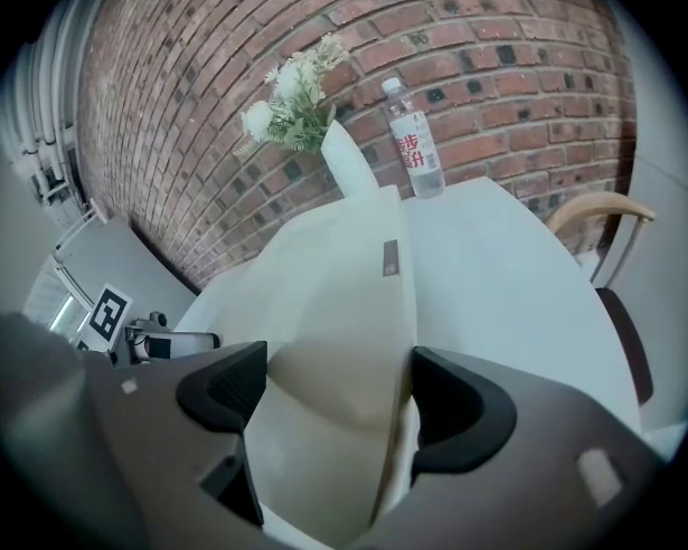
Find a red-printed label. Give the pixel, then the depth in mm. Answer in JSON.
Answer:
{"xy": [413, 138], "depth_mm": 220}

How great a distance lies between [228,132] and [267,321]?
0.494m

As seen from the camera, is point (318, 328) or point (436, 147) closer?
point (318, 328)

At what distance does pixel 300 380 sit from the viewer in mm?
76

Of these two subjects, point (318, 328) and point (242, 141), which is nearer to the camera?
point (318, 328)

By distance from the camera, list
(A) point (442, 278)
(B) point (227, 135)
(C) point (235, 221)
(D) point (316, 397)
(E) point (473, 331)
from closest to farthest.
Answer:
(D) point (316, 397)
(E) point (473, 331)
(A) point (442, 278)
(B) point (227, 135)
(C) point (235, 221)

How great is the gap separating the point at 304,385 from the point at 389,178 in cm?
39.3

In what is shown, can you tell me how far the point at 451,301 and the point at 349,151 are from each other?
277 millimetres

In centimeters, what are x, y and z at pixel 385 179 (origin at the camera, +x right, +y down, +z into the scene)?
(9.3, -21.2, 33.9)

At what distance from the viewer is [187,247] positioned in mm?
694

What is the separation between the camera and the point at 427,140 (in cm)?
22.0

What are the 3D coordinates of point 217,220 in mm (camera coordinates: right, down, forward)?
(-470, -200, 522)

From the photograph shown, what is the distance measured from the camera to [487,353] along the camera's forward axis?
0.371 feet

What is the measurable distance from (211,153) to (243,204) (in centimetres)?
18.0

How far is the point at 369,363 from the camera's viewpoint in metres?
0.068

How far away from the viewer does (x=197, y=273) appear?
2.859 feet

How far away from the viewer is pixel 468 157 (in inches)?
10.20

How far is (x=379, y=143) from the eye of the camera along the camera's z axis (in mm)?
286

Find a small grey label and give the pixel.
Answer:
(392,257)
